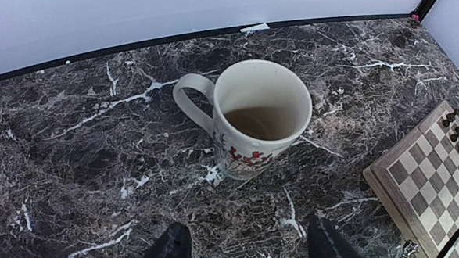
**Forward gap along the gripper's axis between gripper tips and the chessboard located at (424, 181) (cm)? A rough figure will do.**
Approximately 19 centimetres.

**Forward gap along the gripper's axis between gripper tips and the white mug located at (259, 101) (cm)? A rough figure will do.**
Approximately 21 centimetres.

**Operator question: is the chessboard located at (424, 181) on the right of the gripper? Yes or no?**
yes

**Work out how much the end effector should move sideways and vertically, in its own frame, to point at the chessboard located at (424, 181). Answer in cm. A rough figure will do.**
Aligning the claw with the chessboard located at (424, 181) in the gripper's frame takes 28 centimetres right and 18 centimetres down.

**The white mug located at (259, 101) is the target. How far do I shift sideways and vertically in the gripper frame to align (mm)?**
The in-plane displacement from the gripper axis to the white mug located at (259, 101) amounts to 15 millimetres right and 48 millimetres down.

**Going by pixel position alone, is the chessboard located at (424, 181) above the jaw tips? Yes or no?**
Yes.

